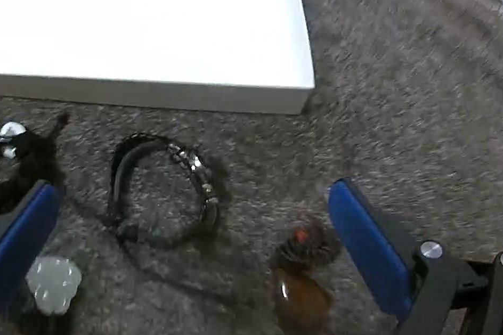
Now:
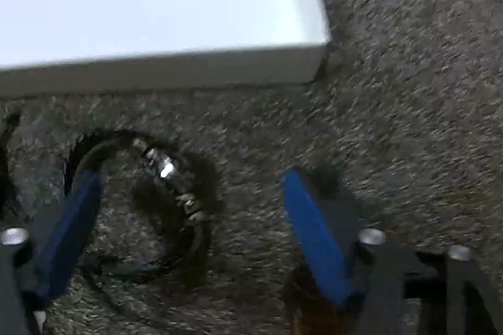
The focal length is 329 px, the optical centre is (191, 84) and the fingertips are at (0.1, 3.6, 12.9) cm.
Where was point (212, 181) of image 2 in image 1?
[222, 177]
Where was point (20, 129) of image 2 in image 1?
[69, 127]
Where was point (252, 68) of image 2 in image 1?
[258, 100]
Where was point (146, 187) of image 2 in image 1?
[175, 178]
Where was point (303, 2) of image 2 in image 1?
[297, 55]
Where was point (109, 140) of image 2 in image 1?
[150, 142]
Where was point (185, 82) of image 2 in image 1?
[207, 106]
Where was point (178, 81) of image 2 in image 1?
[201, 104]
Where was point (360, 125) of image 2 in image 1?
[332, 148]
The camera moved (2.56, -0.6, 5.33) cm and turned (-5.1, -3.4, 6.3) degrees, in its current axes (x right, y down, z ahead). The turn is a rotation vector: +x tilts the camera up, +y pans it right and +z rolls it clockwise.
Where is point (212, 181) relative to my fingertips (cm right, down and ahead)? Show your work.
In image 1: (222, 177)
Lens distortion: small
With the camera's turn undone = (222, 177) rotated by (5.1, 3.4, -6.3) degrees = (249, 142)
Shift in y = 142 − 181 = -39 px
Pixels from centre = 142 − 84 = 58 px
Depth = (focal length × move down − pixels from centre × move ahead) / shift = (329 × (-0.6) − 58 × 5.33) / (-39) = (-197.4 − 309.14) / (-39) = -506.54 / (-39) = 13.0 cm
Right of the camera = (x − centre x) × depth / focal length = (212 − 191) × 13.0 / 329 = 0.8 cm
Down from the camera = (y − centre y) × depth / focal length = (181 − 84) × 13.0 / 329 = 3.8 cm
Offset = (right, down, depth) − fingertips = (0.8, 3.8, 13.0) − (0.1, 3.6, 12.9) = (0.7, 0.2, 0.1) cm
Between the fingers? yes
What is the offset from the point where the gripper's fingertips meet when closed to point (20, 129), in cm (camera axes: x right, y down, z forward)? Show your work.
In image 1: (69, 127)
Lens distortion: too large to triangulate
Depth by eye ≈ 15.7 cm
Right of the camera ≈ -9.1 cm
Down from the camera ≈ 2.4 cm
Offset = (right, down, depth) − fingertips = (-9.1, 2.4, 15.7) − (0.1, 3.6, 12.9) = (-9.2, -1.2, 2.8) cm
Between the fingers? no
